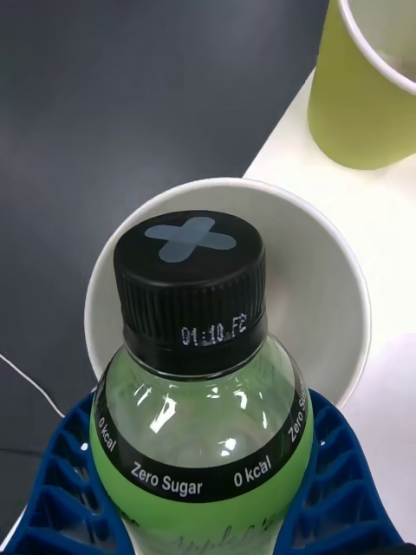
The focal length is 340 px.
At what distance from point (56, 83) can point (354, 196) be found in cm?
121.1

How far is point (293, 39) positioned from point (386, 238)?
2.971 feet

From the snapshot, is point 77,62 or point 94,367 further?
point 77,62

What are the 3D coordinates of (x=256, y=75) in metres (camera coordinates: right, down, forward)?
(0.158, -0.642, 1.066)

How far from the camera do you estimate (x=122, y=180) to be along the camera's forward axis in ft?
3.90

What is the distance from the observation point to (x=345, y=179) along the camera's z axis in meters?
0.45

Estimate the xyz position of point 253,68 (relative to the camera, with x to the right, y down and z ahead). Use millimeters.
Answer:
(147, -665, 1068)

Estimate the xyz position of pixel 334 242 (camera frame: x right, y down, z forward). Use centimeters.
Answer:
(8.9, -2.6, 23.7)

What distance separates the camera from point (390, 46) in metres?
0.43

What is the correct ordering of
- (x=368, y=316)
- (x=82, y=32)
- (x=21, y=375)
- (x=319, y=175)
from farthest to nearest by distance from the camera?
(x=21, y=375), (x=82, y=32), (x=319, y=175), (x=368, y=316)

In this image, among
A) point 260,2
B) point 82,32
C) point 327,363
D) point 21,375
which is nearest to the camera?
point 327,363

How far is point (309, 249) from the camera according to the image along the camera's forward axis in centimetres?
29.3

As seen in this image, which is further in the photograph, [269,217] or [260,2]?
[260,2]

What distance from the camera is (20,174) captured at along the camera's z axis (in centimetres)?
125.3

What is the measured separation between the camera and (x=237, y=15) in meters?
1.07

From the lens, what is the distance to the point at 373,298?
1.480 ft

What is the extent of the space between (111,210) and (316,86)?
96.1cm

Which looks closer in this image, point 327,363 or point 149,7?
point 327,363

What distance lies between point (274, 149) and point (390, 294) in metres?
0.25

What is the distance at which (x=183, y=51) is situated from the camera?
111.4 cm

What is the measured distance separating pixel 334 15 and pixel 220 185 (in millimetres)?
153

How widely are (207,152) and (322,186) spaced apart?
0.74 meters

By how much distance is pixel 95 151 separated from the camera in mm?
1200
